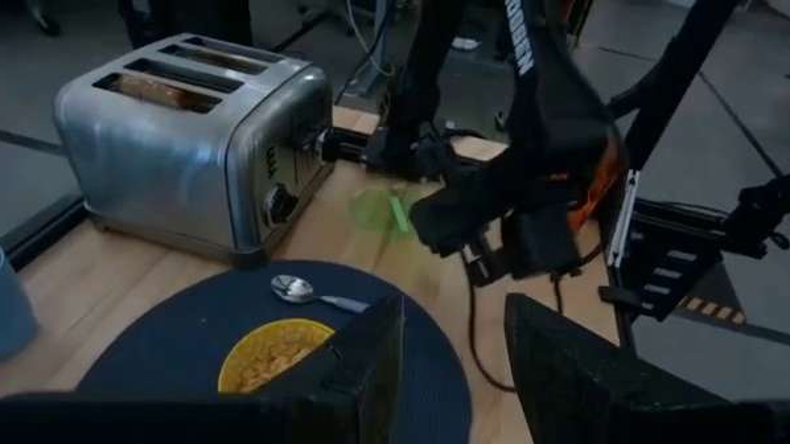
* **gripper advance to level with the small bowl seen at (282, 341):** 27.9 centimeters
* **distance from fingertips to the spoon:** 44.2 centimeters
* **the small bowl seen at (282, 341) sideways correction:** left by 15.4 centimeters
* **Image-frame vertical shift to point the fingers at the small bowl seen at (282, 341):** down
